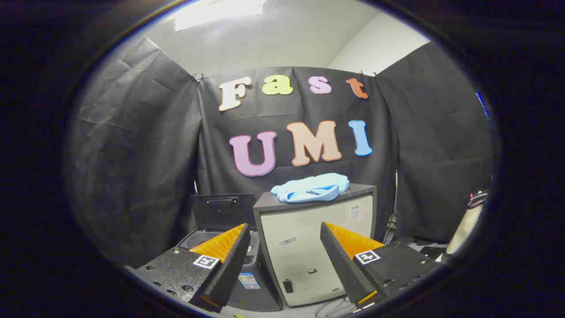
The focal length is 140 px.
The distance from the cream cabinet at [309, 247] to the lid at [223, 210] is 45.3 cm.
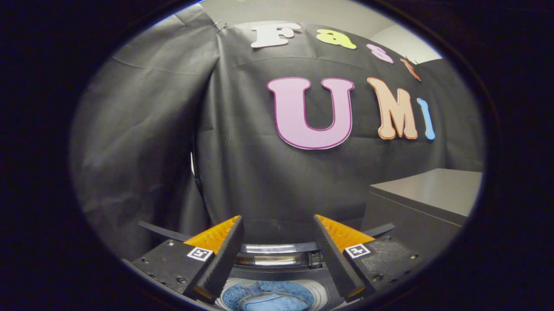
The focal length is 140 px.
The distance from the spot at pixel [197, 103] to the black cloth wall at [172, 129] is 14.4 cm.
